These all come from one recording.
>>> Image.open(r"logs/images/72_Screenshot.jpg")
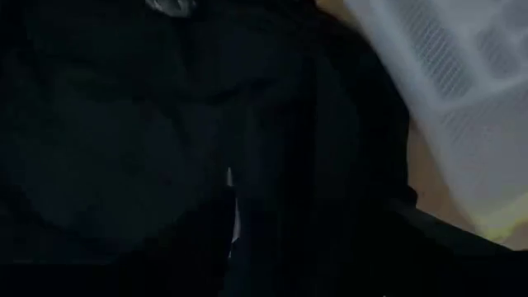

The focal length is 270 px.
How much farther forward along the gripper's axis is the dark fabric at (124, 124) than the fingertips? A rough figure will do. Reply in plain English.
Looks like 141 mm.
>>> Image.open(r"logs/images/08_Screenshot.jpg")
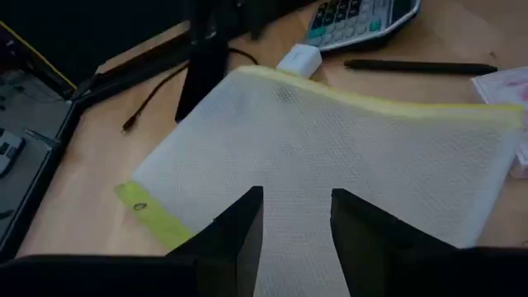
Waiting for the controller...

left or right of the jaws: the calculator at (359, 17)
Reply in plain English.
Going by the photo, right.
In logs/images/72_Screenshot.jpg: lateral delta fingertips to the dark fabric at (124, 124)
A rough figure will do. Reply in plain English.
140 mm to the left, approximately.
